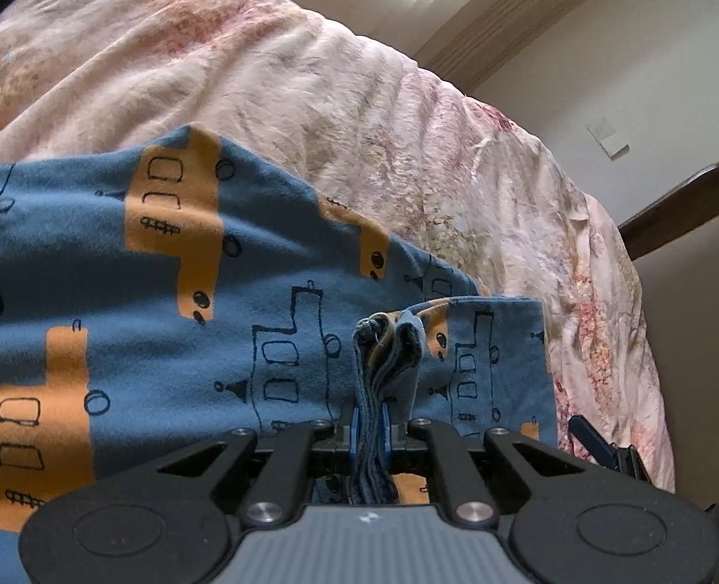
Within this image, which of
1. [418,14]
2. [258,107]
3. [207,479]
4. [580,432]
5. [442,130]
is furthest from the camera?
[418,14]

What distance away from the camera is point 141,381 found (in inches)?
4.08

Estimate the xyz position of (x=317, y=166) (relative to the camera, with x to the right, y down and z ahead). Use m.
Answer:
(-0.025, -0.074, 0.203)

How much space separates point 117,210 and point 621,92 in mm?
1466

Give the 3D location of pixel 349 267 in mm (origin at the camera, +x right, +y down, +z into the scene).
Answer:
(-5, -13, 185)

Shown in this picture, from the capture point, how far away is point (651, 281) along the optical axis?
0.650 metres

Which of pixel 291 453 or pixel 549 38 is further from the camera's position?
pixel 549 38

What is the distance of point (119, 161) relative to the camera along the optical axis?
0.123 meters

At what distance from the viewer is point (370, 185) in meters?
0.226

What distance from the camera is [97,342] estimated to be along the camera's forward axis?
9.9 centimetres

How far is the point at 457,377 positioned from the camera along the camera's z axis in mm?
202

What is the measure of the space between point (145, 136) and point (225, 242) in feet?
0.241

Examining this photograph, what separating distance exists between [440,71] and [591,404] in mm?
1522

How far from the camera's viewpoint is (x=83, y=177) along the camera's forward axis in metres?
0.110

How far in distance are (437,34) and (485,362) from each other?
1499 millimetres

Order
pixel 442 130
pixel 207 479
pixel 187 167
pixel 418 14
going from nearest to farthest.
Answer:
pixel 207 479
pixel 187 167
pixel 442 130
pixel 418 14

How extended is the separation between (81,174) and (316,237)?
117 millimetres

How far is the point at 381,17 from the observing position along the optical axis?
43.84 inches

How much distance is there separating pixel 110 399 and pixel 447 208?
0.243 m

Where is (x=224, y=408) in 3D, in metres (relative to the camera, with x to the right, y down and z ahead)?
(-0.049, 0.041, 0.118)

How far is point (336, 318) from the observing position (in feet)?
0.553

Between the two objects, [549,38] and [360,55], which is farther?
[549,38]

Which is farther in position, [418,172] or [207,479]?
[418,172]
